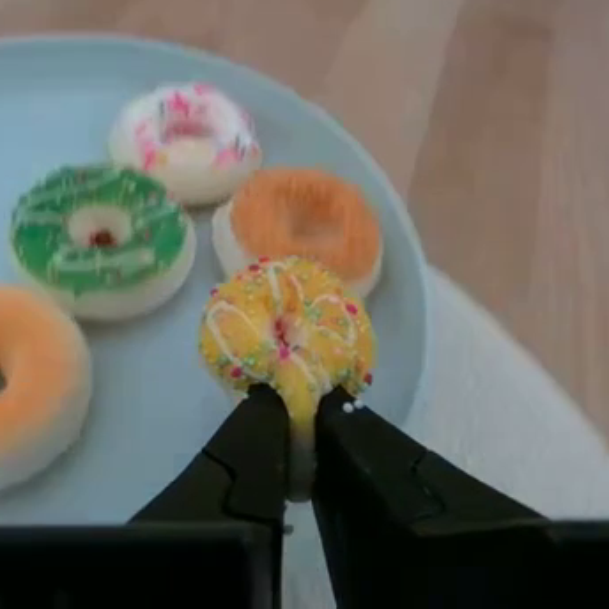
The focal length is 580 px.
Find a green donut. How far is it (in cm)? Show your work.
Pixel: (98, 225)
Endpoints: (11, 240), (184, 215)
Size in pixels = sqrt((184 - 11)^2 + (240 - 215)^2) = 175 px
True size ≈ 4.7 cm
Distance = focal length * true size / size in pixels = 580 * 4.7 / 175 = 15.6 cm
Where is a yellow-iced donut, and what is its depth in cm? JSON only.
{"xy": [287, 337], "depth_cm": 10.8}
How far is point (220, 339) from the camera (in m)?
0.112
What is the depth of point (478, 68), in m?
0.263
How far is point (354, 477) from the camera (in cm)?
7.2
